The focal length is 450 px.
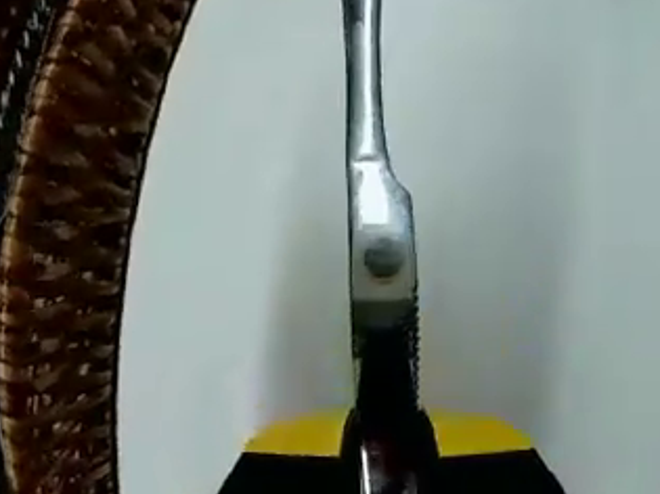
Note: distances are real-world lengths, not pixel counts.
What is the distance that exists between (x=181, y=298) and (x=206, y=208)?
28 mm

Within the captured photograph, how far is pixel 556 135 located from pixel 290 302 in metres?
0.09

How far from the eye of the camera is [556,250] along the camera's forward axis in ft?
0.38

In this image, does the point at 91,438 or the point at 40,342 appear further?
the point at 91,438

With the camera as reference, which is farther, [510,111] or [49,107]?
[510,111]

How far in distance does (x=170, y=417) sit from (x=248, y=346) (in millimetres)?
38

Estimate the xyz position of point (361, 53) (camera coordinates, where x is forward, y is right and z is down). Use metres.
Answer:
(0.122, 0.009, -0.057)

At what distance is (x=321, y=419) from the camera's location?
107 mm

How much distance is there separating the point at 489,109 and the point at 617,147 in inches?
1.75

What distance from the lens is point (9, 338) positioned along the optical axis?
8.7 cm

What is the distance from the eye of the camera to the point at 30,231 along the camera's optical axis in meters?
0.09

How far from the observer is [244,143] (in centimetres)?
12.9

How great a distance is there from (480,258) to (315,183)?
5.2cm

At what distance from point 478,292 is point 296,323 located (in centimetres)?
5.2

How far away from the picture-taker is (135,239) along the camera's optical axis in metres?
0.13

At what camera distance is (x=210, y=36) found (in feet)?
0.44

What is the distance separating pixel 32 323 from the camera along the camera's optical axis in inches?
3.74

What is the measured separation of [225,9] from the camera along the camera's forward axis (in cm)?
13.3

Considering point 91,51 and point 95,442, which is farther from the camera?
point 95,442

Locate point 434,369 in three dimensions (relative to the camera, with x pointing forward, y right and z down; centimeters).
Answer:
(11.9, 2.9, 3.5)

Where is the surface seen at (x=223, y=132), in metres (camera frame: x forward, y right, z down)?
(0.130, -0.033, -0.035)
